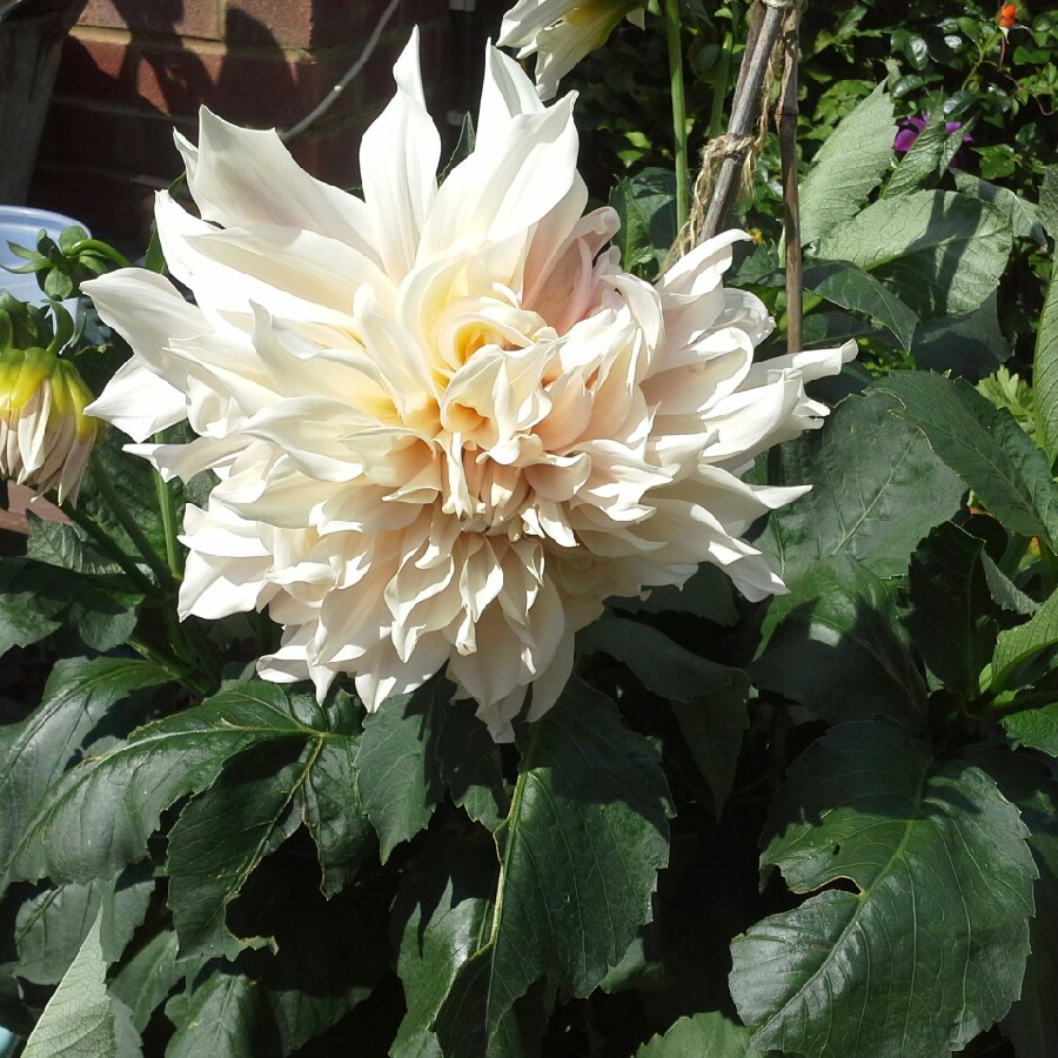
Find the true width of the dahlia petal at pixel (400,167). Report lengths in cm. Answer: Something like 2.3 cm.
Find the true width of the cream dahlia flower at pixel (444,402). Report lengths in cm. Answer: Something like 21.9 cm.
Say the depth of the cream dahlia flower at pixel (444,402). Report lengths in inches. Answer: The camera is 21.7 in from the cream dahlia flower at pixel (444,402).
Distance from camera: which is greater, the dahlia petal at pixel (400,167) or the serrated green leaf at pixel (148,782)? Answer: The more distant is the serrated green leaf.
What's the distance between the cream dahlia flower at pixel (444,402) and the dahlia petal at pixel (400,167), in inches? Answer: About 2.9 in.
